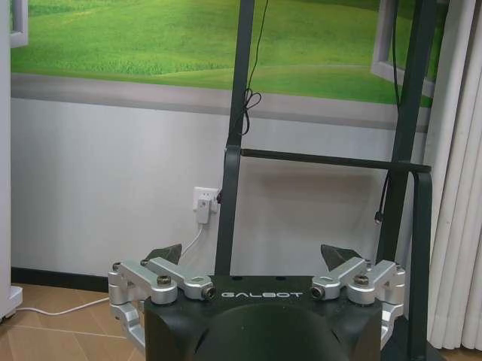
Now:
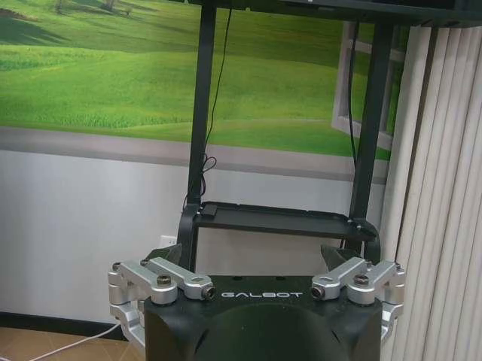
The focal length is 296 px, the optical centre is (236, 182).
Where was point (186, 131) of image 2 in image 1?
[222, 78]
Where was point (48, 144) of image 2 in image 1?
[79, 92]
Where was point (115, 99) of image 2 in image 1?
[149, 45]
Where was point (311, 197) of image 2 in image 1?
[349, 146]
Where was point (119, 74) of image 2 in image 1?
[153, 19]
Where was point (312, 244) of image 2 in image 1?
[349, 196]
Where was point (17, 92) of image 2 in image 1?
[48, 38]
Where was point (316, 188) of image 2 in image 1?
[355, 137]
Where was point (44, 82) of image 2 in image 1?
[75, 27]
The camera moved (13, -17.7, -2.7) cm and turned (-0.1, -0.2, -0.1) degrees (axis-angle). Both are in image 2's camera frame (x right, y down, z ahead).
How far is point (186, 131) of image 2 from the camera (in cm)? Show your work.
In image 1: (222, 78)
Lens distortion: small
Without the rotation = (222, 78) rotated by (0.1, 0.2, 0.1) degrees = (223, 77)
Shift in y = 77 - 131 = -54 px
Pixels from centre = 77 - 182 = -105 px
Depth = (focal length · move down - pixels from centre · move ahead) / shift = (296 · (-17.7) - (-105) · (-2.7)) / (-54) = (-5239.2 - 283.5) / (-54) = -5522.7 / (-54) = 102.3 cm
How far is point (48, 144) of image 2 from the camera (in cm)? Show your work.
In image 1: (79, 92)
Lens distortion: small
Without the rotation = (79, 92) rotated by (0.1, 0.2, 0.1) degrees = (80, 91)
Shift in y = 91 - 144 = -53 px
Pixels from centre = 91 - 182 = -91 px
Depth = (focal length · move down - pixels from centre · move ahead) / shift = (296 · (-17.7) - (-91) · (-2.7)) / (-53) = (-5239.2 - 245.7) / (-53) = -5484.9 / (-53) = 103.5 cm
